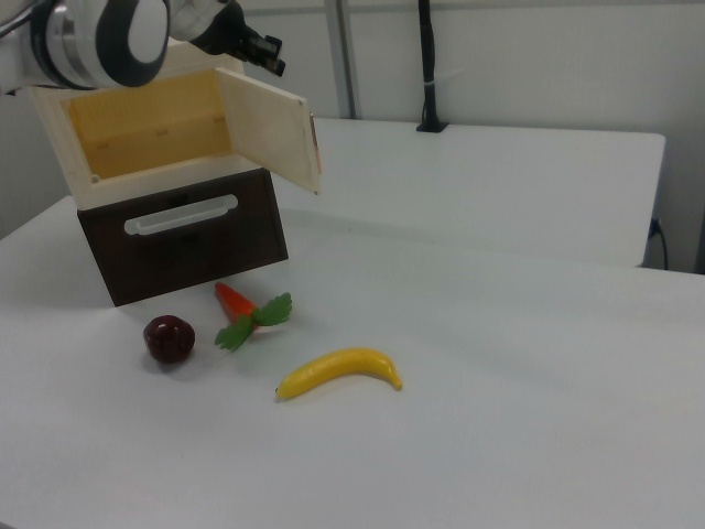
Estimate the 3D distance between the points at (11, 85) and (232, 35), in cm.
26.1
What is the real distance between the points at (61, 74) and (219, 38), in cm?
19.5
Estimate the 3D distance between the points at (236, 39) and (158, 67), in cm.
14.8
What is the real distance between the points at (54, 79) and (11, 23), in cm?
7.0
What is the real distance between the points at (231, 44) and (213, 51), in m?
0.03
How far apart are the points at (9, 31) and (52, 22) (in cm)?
5.2
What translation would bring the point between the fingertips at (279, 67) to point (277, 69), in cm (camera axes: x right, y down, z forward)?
-0.1, 0.8, -1.6
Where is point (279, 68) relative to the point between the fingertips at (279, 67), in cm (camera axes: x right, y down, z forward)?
0.2, 0.8, -2.1
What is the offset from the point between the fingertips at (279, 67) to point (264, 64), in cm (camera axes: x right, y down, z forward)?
-1.4, 1.0, -4.8
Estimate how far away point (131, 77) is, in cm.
69.5
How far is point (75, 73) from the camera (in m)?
0.70
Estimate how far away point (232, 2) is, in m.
0.82
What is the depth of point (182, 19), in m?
0.76
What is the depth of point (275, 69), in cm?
94.9
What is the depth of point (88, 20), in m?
0.66
